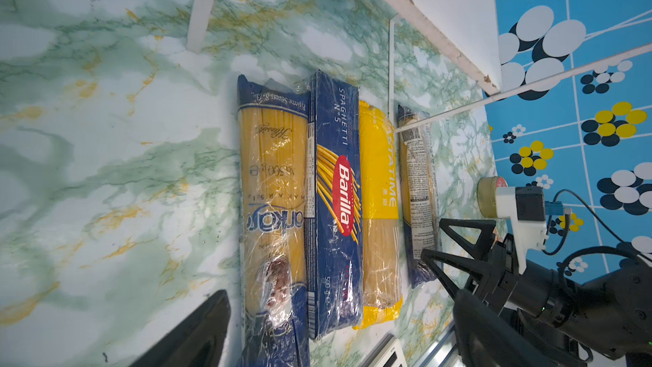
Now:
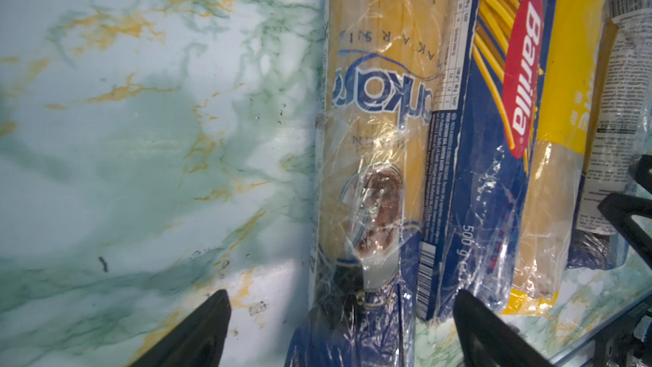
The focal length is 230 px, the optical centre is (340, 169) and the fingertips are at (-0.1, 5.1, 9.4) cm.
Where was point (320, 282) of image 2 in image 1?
[247, 331]
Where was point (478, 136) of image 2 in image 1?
[325, 230]
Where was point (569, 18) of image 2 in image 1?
[370, 156]
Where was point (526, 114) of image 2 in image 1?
[348, 213]
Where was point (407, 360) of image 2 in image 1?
[302, 363]
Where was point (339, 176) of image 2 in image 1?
[254, 267]
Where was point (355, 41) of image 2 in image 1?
[256, 200]
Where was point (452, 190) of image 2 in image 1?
[317, 259]
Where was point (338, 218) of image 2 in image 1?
[255, 290]
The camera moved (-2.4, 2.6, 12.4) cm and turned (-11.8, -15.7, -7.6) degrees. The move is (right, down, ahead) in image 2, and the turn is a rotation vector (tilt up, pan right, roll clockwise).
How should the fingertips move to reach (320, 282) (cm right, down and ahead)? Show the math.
Same point in image 1: (247, 331)
Lens distortion: small, but non-square pixels can throw off triangulation
Estimated depth ≈ 11.0 cm
Right of the camera ≈ -1.0 cm
Down from the camera ≈ 5.1 cm
Offset = (right, down, depth) - fingertips = (-1.0, 5.1, 11.0) - (-0.1, 5.1, 9.4) = (-0.9, 0.0, 1.6) cm
Would closing now pinch that exact spot? maybe
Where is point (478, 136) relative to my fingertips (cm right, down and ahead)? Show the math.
Same point in image 1: (325, 230)
Lens distortion: small
With the camera's turn undone = (325, 230) rotated by (11.8, 15.7, 7.6) degrees = (383, 183)
Shift in x = 383 - 478 = -95 px
Pixels from centre = 383 - 340 = 43 px
Depth = (focal length × move right - pixels from centre × move ahead) / shift = (230 × (-2.4) - 43 × 12.4) / (-95) = (-552 - 533.2) / (-95) = -1085.2 / (-95) = 11.4 cm
Right of the camera = (x - centre x) × depth / focal length = (478 - 340) × 11.4 / 230 = 6.8 cm
Down from the camera = (y - centre y) × depth / focal length = (136 - 169) × 11.4 / 230 = -1.6 cm
Offset = (right, down, depth) - fingertips = (6.8, -1.6, 11.4) - (-0.1, 5.1, 9.4) = (6.9, -6.7, 2.0) cm
Would closing now pinch that exact spot? no
